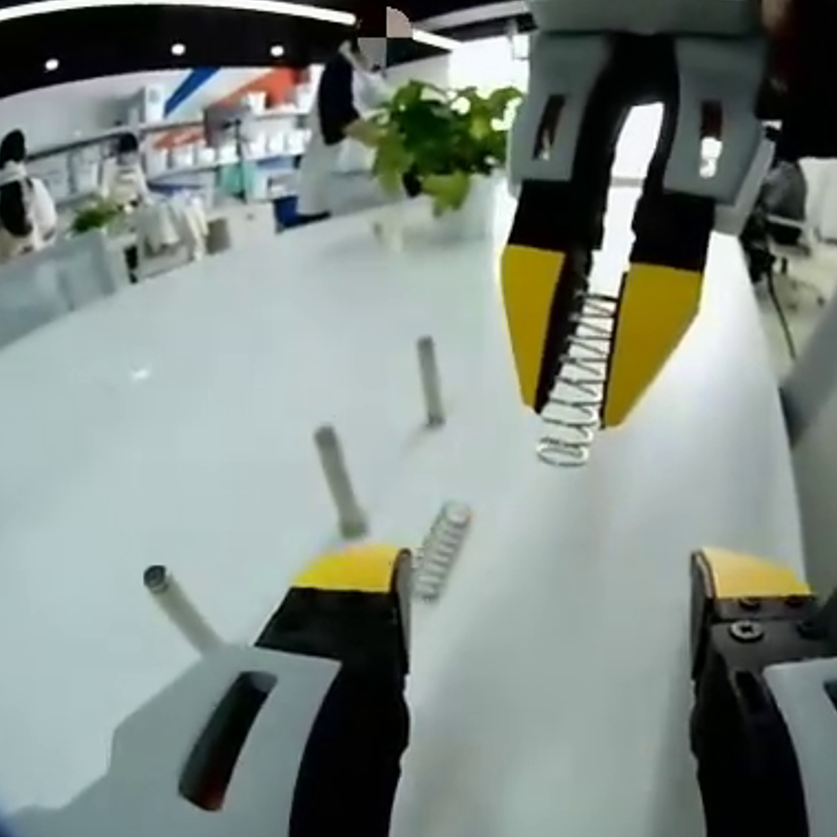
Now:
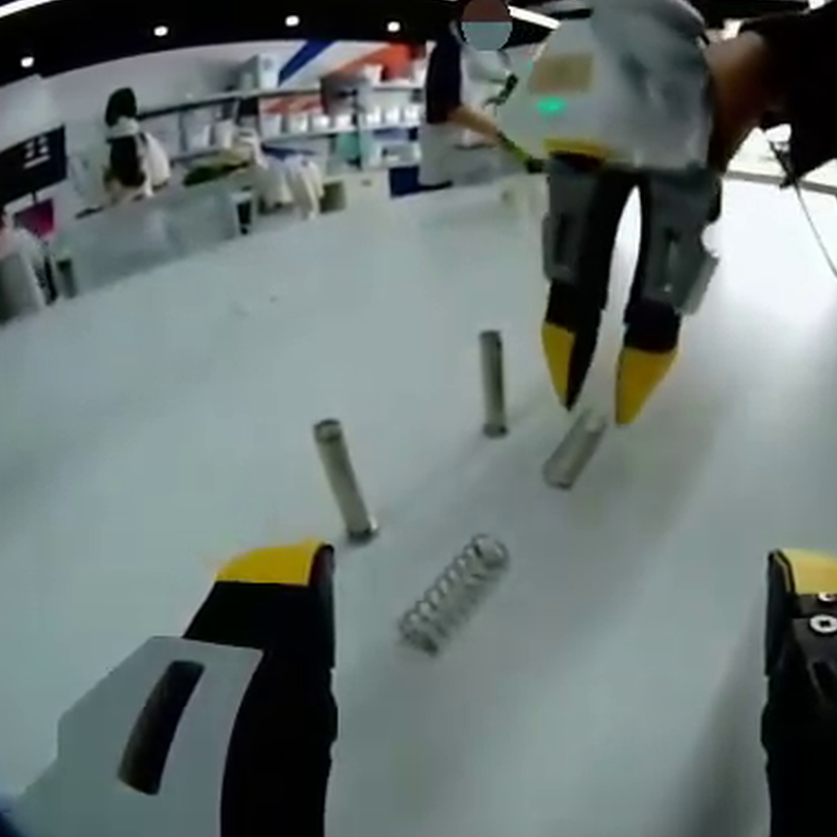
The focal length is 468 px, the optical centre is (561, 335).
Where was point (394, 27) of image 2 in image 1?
[277, 51]
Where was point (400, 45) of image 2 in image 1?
[284, 70]
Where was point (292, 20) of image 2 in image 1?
[178, 49]
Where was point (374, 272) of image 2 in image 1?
[240, 327]
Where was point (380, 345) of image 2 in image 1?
[239, 419]
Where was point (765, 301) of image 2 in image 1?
hidden
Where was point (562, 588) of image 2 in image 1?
[437, 711]
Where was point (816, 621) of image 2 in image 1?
on the gripper
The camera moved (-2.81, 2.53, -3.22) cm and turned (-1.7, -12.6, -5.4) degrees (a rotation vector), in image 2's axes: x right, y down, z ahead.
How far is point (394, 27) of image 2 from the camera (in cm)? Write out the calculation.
In image 1: (277, 51)
Lens distortion: too large to triangulate
Estimated depth ~ 408.9 cm
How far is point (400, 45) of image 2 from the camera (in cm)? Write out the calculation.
In image 1: (284, 70)
Lens distortion: too large to triangulate
Estimated depth ~ 428.9 cm
